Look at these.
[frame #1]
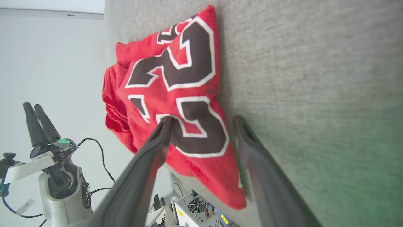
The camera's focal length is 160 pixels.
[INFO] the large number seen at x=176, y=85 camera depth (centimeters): 10.1
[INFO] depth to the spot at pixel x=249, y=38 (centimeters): 8.9
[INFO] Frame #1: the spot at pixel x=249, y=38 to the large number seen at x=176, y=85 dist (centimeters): 5.2
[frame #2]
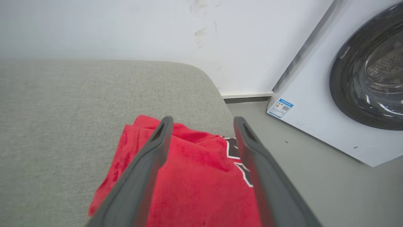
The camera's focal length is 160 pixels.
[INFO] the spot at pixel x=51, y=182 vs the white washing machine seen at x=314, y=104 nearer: spot at pixel x=51, y=182
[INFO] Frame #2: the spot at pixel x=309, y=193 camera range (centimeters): 71.4
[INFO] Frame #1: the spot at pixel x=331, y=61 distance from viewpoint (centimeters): 6.3
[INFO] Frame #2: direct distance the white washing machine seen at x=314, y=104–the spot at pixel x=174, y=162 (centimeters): 87.5
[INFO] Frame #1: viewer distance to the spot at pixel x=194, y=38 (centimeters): 9.3
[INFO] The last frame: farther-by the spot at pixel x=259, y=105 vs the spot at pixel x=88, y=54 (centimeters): 55.8
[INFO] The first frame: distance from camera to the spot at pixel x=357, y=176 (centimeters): 6.6
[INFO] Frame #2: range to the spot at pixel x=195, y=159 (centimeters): 18.8
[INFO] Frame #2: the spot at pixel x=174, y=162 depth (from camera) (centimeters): 17.8
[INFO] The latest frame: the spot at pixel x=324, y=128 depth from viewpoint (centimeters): 85.2
